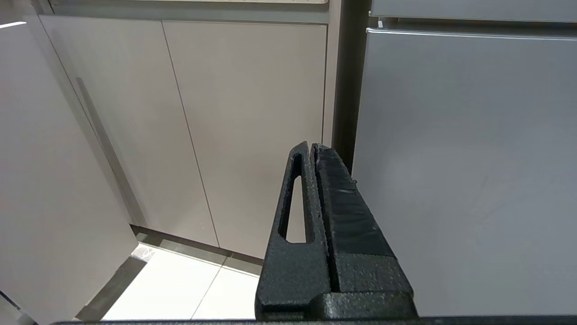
Query: Tell me if the spot at pixel (174, 108) is beyond 1.1 m from the camera. Answer in JSON.
Result: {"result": false}
Query: Find the distance between the spot at pixel (95, 211) and the camera. Answer in m. Answer in JSON.
Result: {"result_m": 0.775}
Query: Kindly provide the distance between the spot at pixel (146, 248) and the spot at pixel (174, 108). Answer in m. Answer in JSON.
Result: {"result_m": 0.656}
Query: Is the spot at pixel (528, 23) less than 0.21 m away from where the picture was taken? Answer in JSON.
Result: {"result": false}
